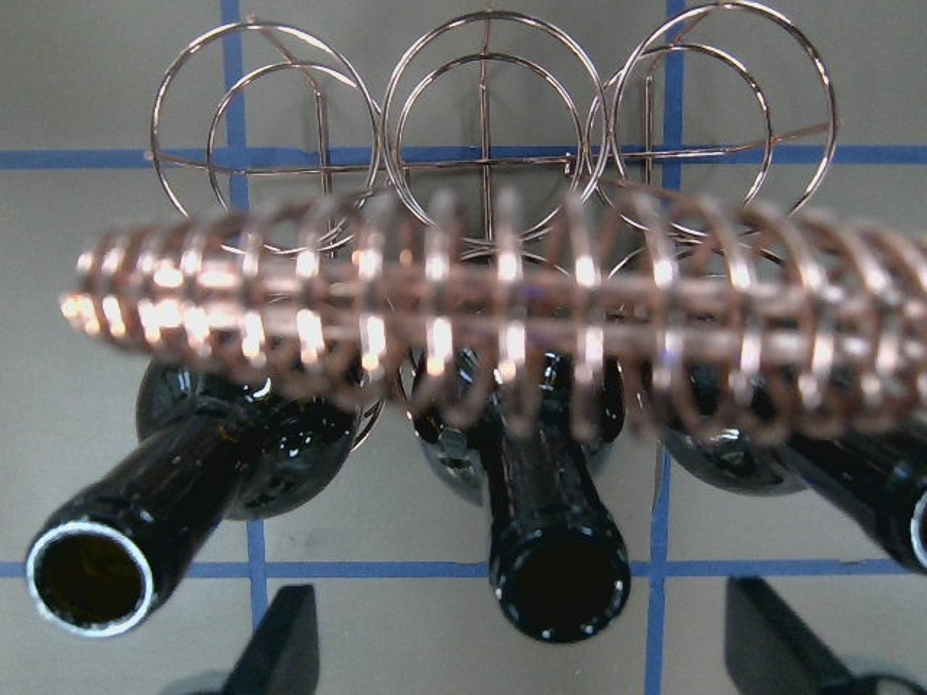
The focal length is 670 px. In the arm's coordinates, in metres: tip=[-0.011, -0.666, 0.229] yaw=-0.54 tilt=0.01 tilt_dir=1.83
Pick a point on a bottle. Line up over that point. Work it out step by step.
Bottle: at (287, 455)
Where the gripper would land: (492, 416)
Error right in the image ≈ -0.066 m
Error up in the image ≈ 0.023 m, ignoring height (the point only appears below the landing spot because of the viewpoint)
Image right, in the arm's axes = (cos(yaw), sin(yaw)) = (cos(-0.54), sin(-0.54)) = (0.858, -0.514)
Image up, in the arm's axes = (-sin(yaw), cos(yaw)) = (0.514, 0.858)
Move = error right * image right + error up * image up = -0.066 * (0.858, -0.514) + 0.023 * (0.514, 0.858) = (-0.045, 0.054) m
Target = tip + move = (-0.011, -0.666) + (-0.045, 0.054) = (-0.056, -0.612) m
Distance to move = sqrt((-0.045)^2 + 0.054^2) = 0.070 m
Already lined up (within 0.02 m)? 0.070 >= 0.02, so no
